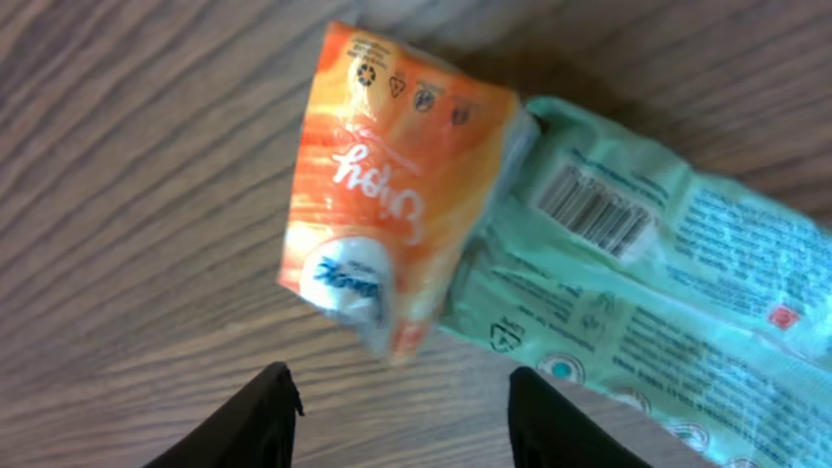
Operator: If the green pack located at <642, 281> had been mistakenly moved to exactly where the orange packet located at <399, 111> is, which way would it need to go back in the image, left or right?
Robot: Right.
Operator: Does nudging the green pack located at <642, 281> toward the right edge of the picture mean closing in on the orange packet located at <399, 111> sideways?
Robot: No.
